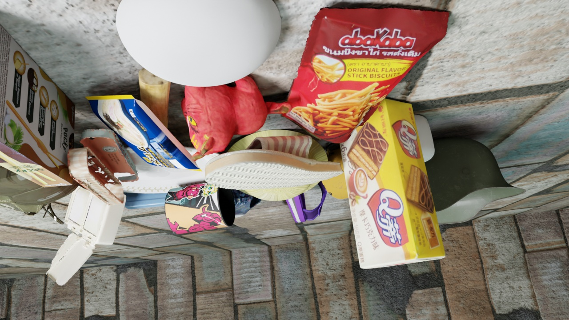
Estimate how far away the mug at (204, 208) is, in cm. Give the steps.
Endpoints: (164, 208), (235, 208)
Actual size ~ 12.6 cm
Size in pixels = 235 - 164 = 71 px
Focal length ~ 410 px
Distance = focal length * actual size / size in pixels = 410 * 12.6 / 71 = 72.8 cm
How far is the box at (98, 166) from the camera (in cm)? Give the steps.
Endpoints: (81, 138), (137, 179)
Actual size ~ 9.2 cm
Size in pixels = sqrt((137 - 81)**2 + (179 - 138)**2) = 69 px
Distance = focal length * actual size / size in pixels = 410 * 9.2 / 69 = 54.7 cm
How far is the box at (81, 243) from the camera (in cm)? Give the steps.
Endpoints: (90, 192), (61, 285)
Actual size ~ 17.7 cm
Size in pixels = sqrt((90 - 61)**2 + (285 - 192)**2) = 97 px
Distance = focal length * actual size / size in pixels = 410 * 17.7 / 97 = 74.8 cm
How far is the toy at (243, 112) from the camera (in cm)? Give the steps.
Endpoints: (188, 127), (290, 105)
Actual size ~ 12.6 cm
Size in pixels = sqrt((290 - 188)**2 + (127 - 105)**2) = 104 px
Distance = focal length * actual size / size in pixels = 410 * 12.6 / 104 = 49.7 cm
